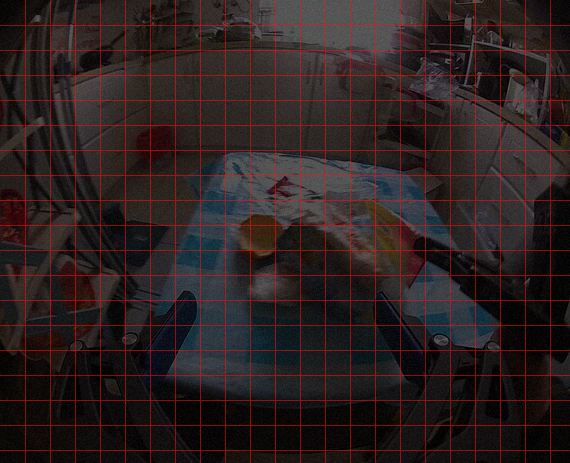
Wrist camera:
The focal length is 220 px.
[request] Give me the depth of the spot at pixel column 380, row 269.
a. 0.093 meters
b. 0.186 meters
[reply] b.
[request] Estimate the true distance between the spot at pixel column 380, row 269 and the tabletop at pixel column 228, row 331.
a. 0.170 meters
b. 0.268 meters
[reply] a.
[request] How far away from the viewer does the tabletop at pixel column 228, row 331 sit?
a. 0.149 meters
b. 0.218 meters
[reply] b.
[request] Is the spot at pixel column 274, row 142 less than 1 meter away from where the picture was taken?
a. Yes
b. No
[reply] b.
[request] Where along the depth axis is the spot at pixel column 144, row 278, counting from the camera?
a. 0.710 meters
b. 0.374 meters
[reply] a.
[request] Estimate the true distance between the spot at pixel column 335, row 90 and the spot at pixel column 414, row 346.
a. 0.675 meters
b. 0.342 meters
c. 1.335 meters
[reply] c.
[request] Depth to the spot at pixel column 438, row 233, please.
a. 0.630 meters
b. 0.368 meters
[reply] b.
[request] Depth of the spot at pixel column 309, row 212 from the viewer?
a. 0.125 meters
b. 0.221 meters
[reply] b.
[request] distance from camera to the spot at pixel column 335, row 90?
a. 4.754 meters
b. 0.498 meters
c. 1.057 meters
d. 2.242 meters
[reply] c.
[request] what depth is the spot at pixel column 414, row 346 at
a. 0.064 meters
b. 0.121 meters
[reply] a.
